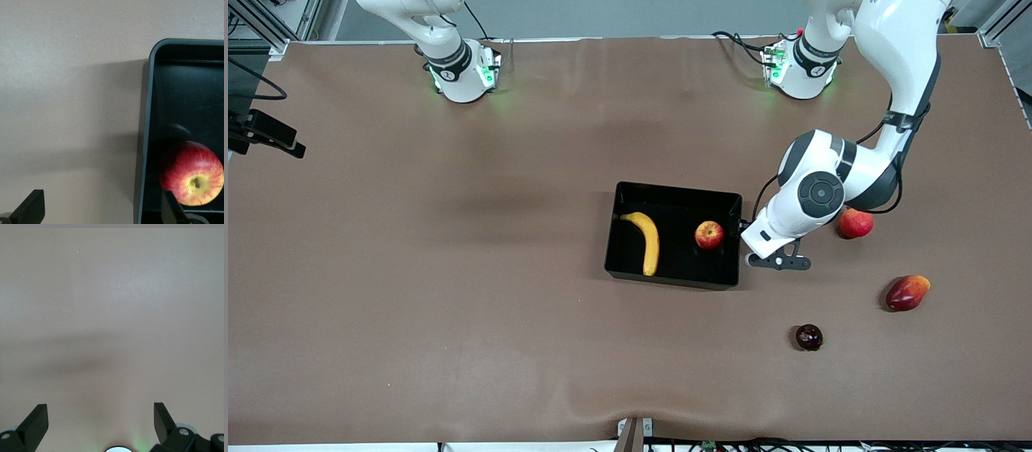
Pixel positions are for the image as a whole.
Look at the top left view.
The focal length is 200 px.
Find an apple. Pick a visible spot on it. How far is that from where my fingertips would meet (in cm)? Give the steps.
Where the fingertips would meet: at (103, 201), depth: about 16.4 cm
Apple: at (192, 174), depth: about 21.5 cm
Ahead = object depth - fingertip depth = 21.5 - 16.4 = 5.1 cm
Right of the fingertips: about 9.4 cm
Down from the fingertips: about -0.9 cm
Distance = sqrt(ahead^2 + right^2 + down^2) = sqrt(5.1^2 + 9.4^2 + (-0.9)^2) = 10.7 cm
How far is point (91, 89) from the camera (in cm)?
25.8
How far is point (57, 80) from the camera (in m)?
0.254
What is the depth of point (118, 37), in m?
0.240
